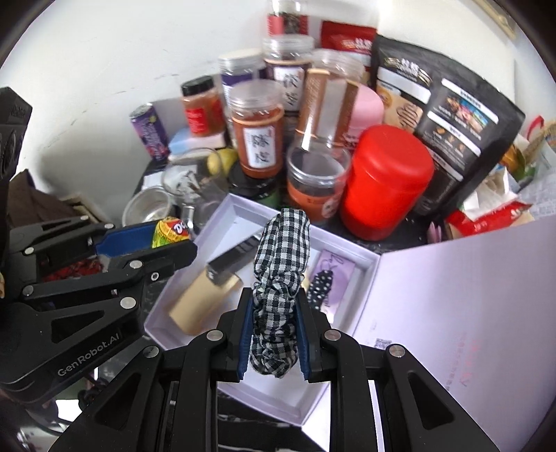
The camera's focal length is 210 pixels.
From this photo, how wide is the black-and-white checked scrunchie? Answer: Around 22 millimeters.
